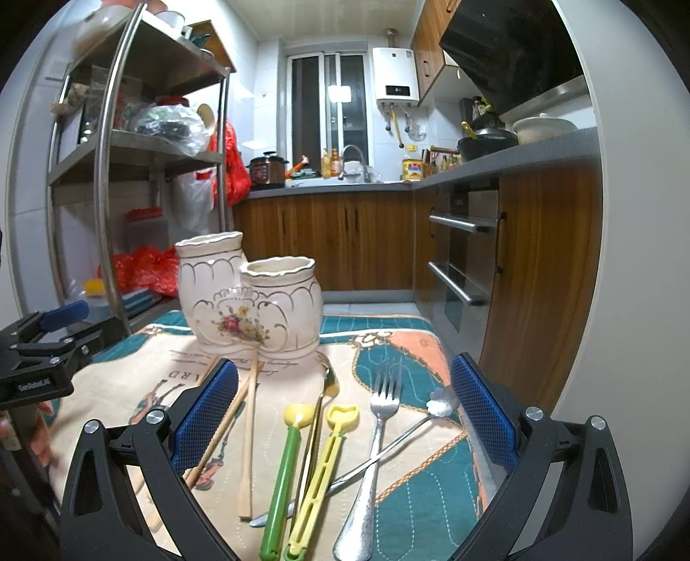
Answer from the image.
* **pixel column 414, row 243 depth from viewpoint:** 1.49 m
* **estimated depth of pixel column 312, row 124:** 2.02 m
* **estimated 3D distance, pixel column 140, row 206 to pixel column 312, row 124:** 1.69 m
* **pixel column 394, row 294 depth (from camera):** 1.69 m
